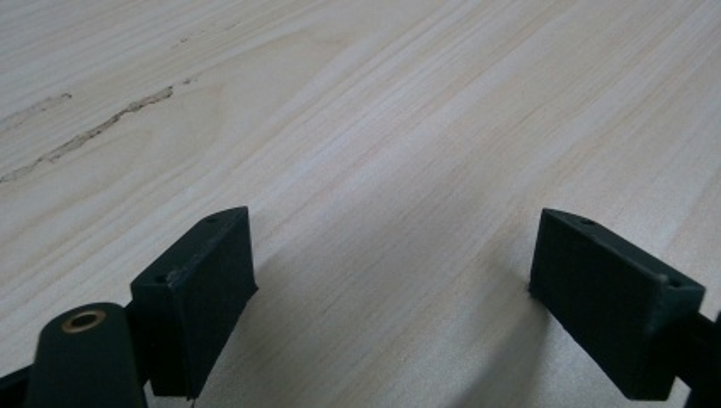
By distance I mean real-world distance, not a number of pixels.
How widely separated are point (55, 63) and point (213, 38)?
0.063 m

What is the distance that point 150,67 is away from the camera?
14.7cm

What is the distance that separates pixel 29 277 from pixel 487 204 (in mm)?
138

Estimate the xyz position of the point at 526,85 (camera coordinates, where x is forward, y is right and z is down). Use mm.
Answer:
(143, 64, -46)

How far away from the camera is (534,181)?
0.122 metres

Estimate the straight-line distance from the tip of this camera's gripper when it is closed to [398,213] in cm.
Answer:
0.6

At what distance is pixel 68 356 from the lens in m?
0.051

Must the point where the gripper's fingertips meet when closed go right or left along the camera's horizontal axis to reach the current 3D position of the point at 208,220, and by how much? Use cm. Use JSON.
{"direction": "left", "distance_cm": 4.4}

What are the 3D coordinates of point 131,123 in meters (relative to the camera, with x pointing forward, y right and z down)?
(0.133, -0.083, -0.029)

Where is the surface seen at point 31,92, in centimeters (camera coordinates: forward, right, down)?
(14.0, -12.6, -4.3)

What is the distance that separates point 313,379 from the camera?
94mm

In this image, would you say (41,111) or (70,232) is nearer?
(70,232)

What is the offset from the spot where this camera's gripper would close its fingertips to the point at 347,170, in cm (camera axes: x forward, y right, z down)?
(1.0, -1.4, -1.9)

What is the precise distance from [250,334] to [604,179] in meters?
0.122

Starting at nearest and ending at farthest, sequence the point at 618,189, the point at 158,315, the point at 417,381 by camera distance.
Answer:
the point at 158,315, the point at 417,381, the point at 618,189

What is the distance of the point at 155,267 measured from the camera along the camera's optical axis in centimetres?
6.4

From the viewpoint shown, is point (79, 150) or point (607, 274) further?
point (79, 150)

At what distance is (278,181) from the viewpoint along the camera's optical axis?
0.122 m

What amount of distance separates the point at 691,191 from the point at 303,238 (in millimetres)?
127

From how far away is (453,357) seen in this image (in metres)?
0.097

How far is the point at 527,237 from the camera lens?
11.3 cm

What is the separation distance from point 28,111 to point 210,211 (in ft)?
0.283

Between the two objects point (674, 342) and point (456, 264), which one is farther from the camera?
point (456, 264)

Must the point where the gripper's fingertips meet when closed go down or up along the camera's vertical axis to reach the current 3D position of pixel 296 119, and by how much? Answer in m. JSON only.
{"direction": "up", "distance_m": 0.038}

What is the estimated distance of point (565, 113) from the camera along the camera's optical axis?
136mm

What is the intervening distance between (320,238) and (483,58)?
0.101 meters

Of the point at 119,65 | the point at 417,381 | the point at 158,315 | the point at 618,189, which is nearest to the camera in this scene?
the point at 158,315
